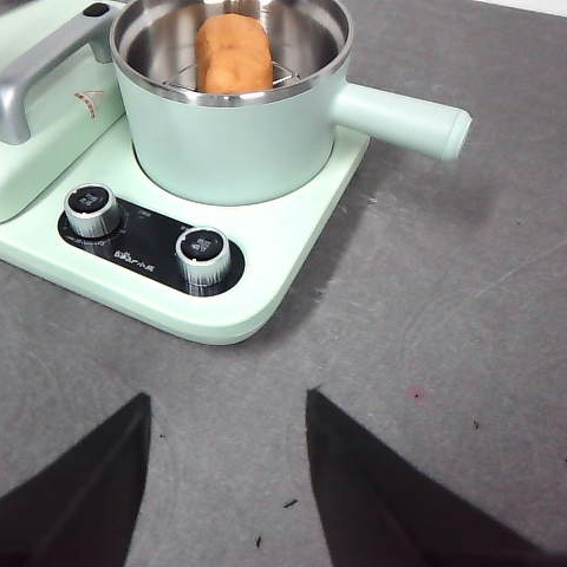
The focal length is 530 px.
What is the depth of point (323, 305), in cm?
38.5
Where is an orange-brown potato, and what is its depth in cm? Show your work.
Pixel: (230, 53)
Edges: (196, 55), (269, 52)
Apparent size = sqrt((269 - 196)^2 + (55 - 52)^2) = 73 px
True size: about 4.9 cm
Distance = focal length * true size / apparent size = 530 * 4.9 / 73 = 35.6 cm
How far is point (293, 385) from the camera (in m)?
0.35
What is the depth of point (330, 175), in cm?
38.7
